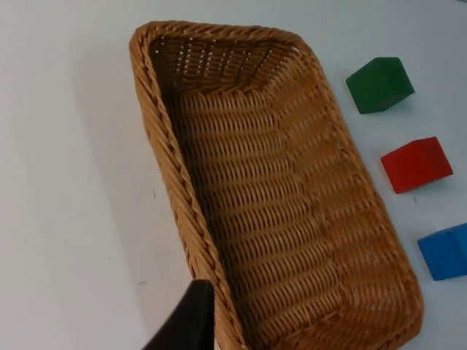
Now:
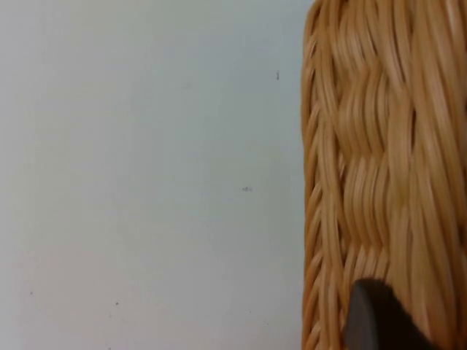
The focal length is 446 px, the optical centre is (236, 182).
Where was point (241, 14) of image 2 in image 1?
[125, 162]
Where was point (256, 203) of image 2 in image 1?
[156, 297]
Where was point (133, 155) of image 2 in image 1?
[51, 278]
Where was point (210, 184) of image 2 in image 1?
[115, 288]
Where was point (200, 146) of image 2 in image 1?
[104, 261]
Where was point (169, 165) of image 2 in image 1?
[80, 280]
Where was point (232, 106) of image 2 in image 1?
[126, 227]
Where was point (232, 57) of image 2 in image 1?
[122, 193]
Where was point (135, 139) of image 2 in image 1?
[51, 266]
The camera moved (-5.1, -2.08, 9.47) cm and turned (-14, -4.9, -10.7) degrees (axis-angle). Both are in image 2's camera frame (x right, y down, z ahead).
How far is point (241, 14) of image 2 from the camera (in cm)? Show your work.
Match in image 1: (125, 162)
Lens distortion: small
Corrected for the turn = (125, 162) rotated by (14, 4.9, 10.7) degrees = (177, 33)
Parallax in x = 177 − 241 = -64 px
Pixels from centre = 177 − 236 = -59 px
Depth = (focal length × move right − pixels from centre × move ahead) ÷ parallax = (446 × (-5.1) − (-59) × 9.47) ÷ (-64) = (-2274.6 − (-558.73)) ÷ (-64) = -1715.87 ÷ (-64) = 26.8 cm
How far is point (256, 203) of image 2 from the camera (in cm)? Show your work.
Match in image 1: (156, 297)
Lens distortion: small
Corrected for the turn = (156, 297) rotated by (14, 4.9, 10.7) degrees = (187, 173)
Parallax in x = 187 − 256 = -69 px
Pixels from centre = 187 − 236 = -49 px
Depth = (focal length × move right − pixels from centre × move ahead) ÷ parallax = (446 × (-5.1) − (-49) × 9.47) ÷ (-69) = (-2274.6 − (-464.03)) ÷ (-69) = -1810.57 ÷ (-69) = 26.2 cm
